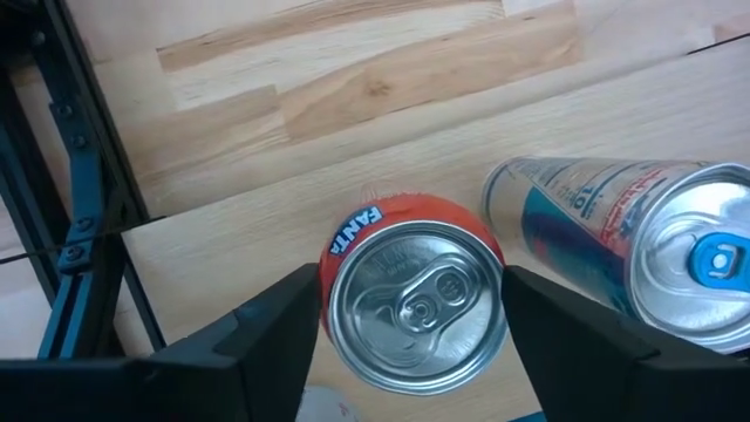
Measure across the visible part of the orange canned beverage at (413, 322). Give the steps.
Physical size ≈ 6.0 cm
Opposite edges: (410, 193), (416, 394)
Size in pixels = sqrt((416 - 410)^2 + (394 - 193)^2) = 201 px
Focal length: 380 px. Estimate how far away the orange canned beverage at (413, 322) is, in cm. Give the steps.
Distance = focal length * physical size / size in pixels = 380 * 6.0 / 201 = 11.3 cm
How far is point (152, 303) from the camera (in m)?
0.231
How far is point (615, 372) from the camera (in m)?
0.063
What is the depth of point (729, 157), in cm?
23.2
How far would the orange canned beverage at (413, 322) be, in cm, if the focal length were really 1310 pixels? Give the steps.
Distance = focal length * physical size / size in pixels = 1310 * 6.0 / 201 = 39.1 cm
